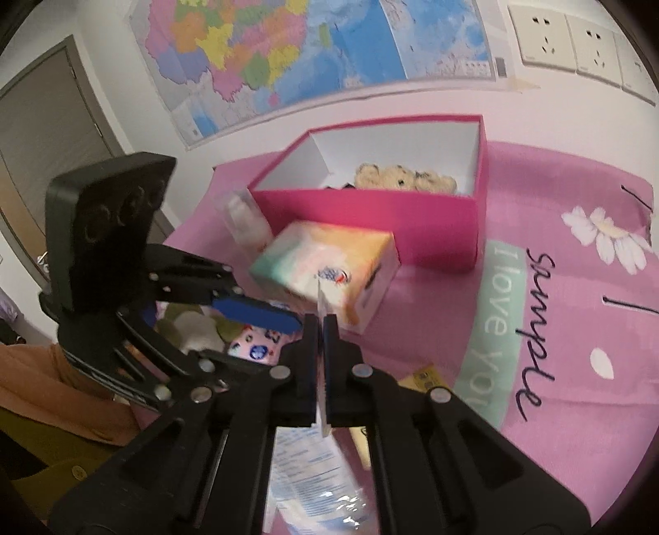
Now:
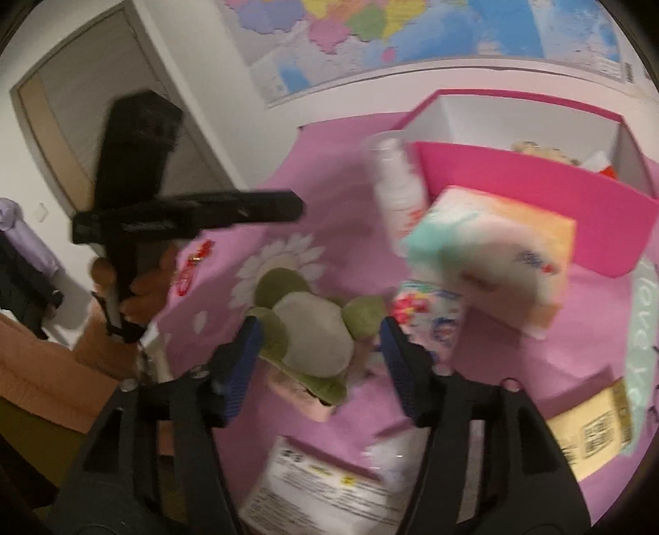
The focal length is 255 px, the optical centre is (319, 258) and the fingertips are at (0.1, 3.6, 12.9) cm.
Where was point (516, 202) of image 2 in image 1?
[340, 227]
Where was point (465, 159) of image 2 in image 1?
[296, 200]
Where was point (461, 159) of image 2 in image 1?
[293, 200]
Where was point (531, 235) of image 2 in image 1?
[335, 254]
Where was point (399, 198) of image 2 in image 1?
[247, 239]
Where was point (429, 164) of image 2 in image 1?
[273, 207]
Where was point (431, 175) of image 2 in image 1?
[275, 215]
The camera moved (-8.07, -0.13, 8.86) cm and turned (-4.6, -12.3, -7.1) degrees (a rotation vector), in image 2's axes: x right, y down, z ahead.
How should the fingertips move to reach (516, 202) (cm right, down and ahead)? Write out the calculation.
Same point in image 1: (340, 227)
Lens distortion: too large to triangulate
Depth ≈ 15.6 cm
Right of the camera ≈ 15.9 cm
Down from the camera ≈ -4.5 cm
From the fingertips = (right, down, depth) - fingertips = (15.9, -4.5, 15.6) - (0.1, 3.6, 12.9) = (15.8, -8.1, 2.7) cm
Between the fingers? no
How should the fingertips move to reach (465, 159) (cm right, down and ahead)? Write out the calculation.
Same point in image 1: (296, 200)
Lens distortion: too large to triangulate
Depth ≈ 17.7 cm
Right of the camera ≈ 12.3 cm
Down from the camera ≈ -8.3 cm
From the fingertips = (right, down, depth) - fingertips = (12.3, -8.3, 17.7) - (0.1, 3.6, 12.9) = (12.2, -11.9, 4.8) cm
Between the fingers? no
